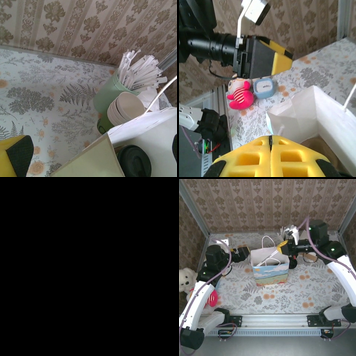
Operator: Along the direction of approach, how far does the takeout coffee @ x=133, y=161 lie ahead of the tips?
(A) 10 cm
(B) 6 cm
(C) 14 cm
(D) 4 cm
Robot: (C)
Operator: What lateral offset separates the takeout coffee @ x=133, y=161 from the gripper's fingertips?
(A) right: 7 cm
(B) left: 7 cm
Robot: (A)
